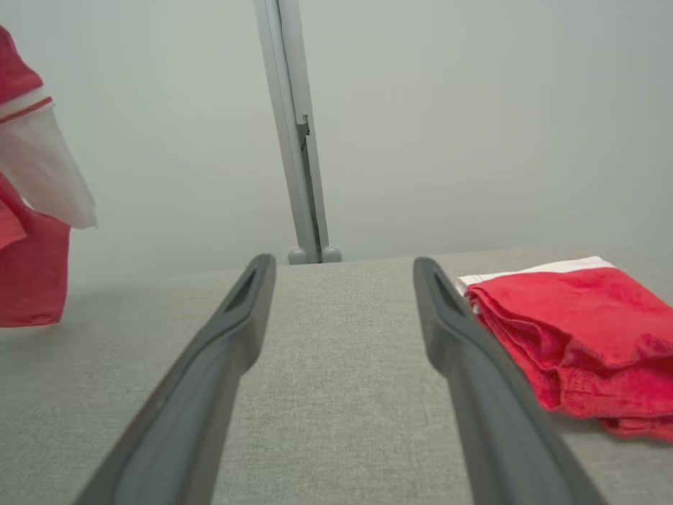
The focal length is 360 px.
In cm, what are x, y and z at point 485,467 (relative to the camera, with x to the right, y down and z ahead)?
(2.6, 3.7, 6.0)

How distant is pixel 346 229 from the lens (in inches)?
27.70

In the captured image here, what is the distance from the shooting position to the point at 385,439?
0.207 metres

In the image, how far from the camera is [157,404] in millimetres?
64

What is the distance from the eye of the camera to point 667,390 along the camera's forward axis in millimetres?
182

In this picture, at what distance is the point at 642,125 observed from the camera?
1.825 ft

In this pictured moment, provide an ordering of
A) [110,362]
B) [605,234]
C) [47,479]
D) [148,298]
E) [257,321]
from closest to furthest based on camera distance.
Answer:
[257,321], [47,479], [110,362], [148,298], [605,234]

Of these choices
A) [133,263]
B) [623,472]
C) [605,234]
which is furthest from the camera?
[133,263]

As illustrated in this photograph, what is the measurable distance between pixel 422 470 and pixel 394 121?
21.26 inches

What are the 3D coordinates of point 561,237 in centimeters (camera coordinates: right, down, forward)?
(43.6, -2.9, 66.0)

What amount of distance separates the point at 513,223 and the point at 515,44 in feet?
1.005

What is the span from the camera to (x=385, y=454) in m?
0.200

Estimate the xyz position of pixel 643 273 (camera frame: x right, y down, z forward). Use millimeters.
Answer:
(316, 22, 341)

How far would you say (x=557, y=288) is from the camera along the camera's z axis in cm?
26.8

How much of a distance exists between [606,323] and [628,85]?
21.66 inches

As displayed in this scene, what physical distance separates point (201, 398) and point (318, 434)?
17.3cm

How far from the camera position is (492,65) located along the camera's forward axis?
545 millimetres

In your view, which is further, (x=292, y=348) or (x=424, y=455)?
(x=292, y=348)

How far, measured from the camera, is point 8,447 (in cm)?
23.1

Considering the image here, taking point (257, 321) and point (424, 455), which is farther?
point (424, 455)

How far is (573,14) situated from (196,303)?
2.183 feet

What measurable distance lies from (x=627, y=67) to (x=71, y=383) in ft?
2.686

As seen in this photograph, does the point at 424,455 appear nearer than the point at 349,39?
Yes
